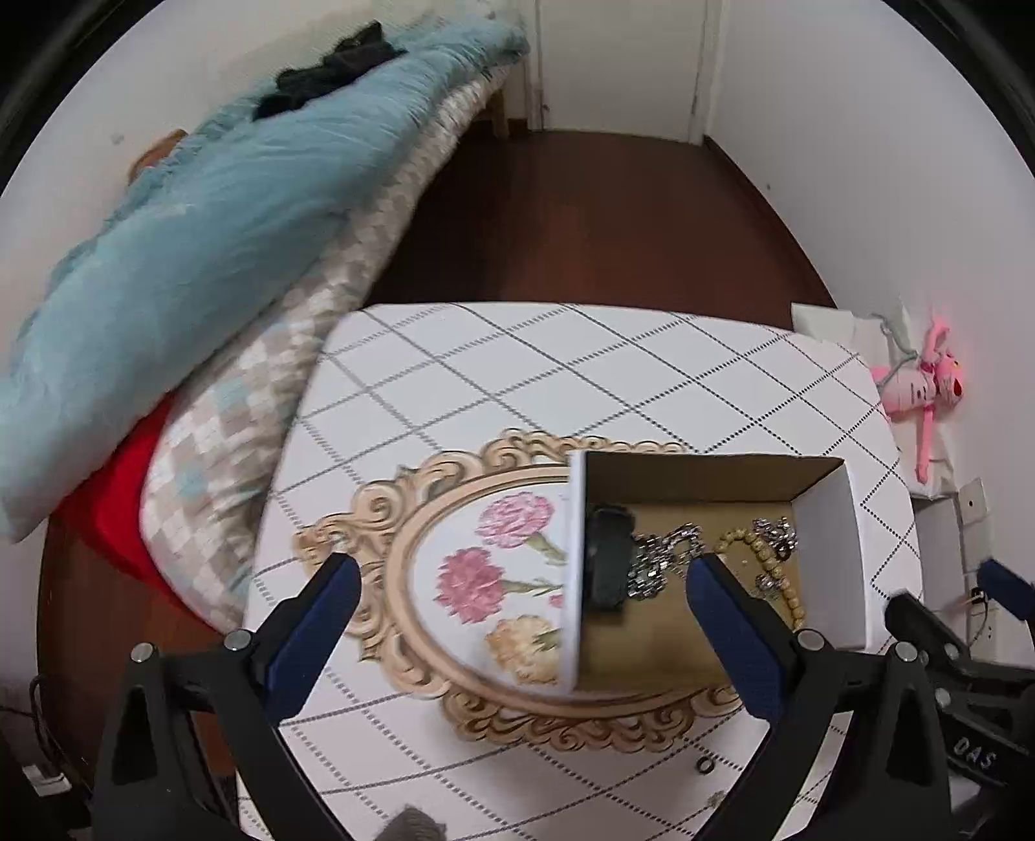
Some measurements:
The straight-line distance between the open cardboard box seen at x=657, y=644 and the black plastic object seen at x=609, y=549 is 8.3 cm.
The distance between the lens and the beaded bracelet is 21.4 cm.
